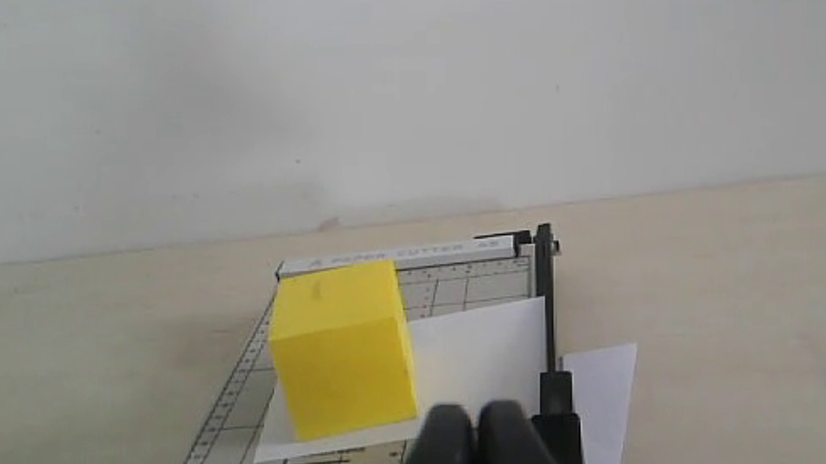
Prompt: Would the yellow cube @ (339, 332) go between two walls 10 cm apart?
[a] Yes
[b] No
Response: a

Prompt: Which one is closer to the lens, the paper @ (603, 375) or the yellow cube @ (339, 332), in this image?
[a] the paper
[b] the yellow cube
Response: b

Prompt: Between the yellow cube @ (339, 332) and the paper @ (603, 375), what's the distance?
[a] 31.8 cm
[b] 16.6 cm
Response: b

